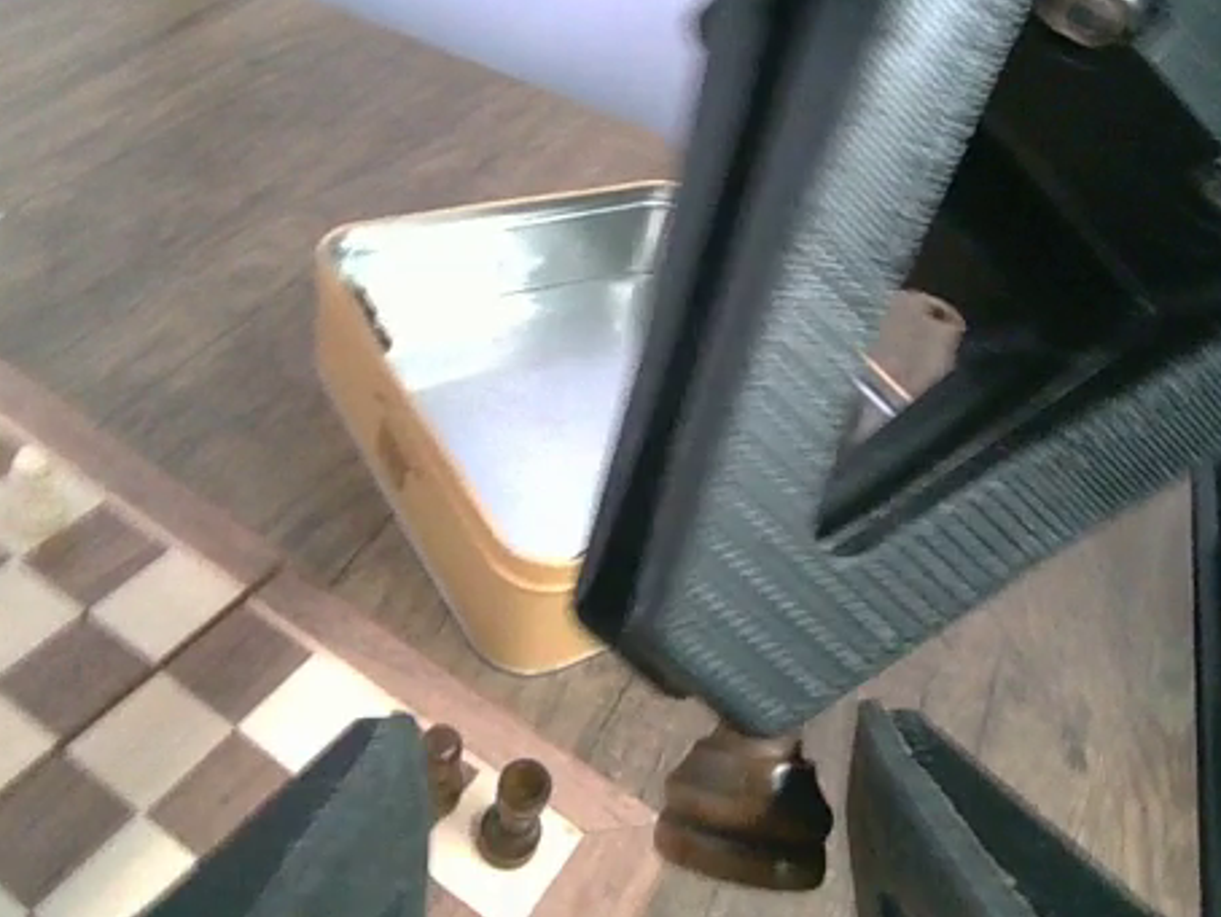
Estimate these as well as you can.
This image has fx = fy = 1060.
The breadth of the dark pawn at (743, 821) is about 1.5cm.
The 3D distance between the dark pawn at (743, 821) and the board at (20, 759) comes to 24.7cm.
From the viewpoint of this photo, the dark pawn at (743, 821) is 9.0cm away.
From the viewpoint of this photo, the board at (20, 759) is 26.5cm away.
